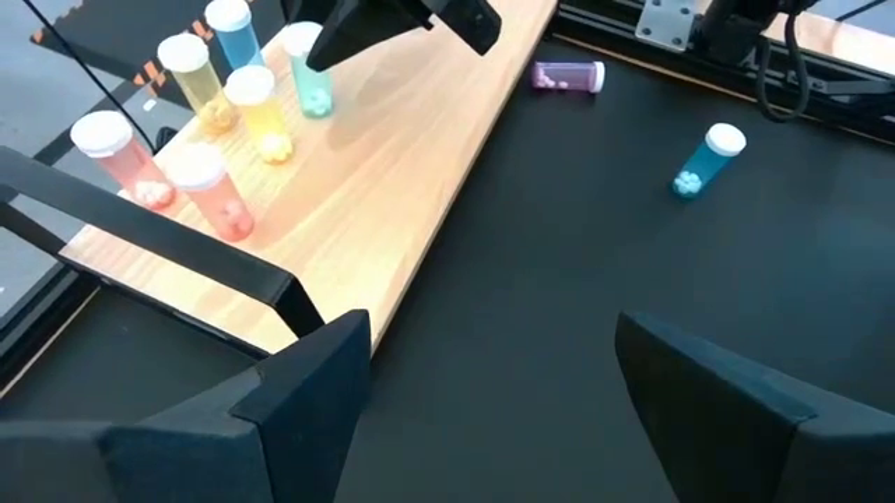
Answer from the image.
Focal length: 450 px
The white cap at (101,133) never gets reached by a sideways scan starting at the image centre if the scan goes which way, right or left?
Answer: Right.
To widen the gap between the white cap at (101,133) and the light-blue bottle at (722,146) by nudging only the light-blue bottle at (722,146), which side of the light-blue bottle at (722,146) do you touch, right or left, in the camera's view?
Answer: Left.
